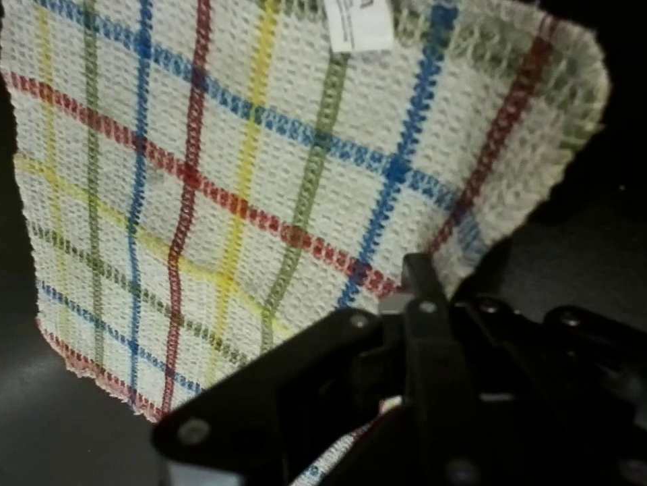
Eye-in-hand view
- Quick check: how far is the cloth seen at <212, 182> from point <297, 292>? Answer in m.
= 0.059
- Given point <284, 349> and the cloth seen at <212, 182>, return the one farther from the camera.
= cloth seen at <212, 182>
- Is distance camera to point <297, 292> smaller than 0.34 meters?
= yes
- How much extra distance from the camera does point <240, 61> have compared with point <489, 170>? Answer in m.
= 0.029
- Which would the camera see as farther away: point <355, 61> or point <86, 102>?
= point <86, 102>
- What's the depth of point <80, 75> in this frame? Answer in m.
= 0.224
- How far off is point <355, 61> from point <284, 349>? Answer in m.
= 0.099
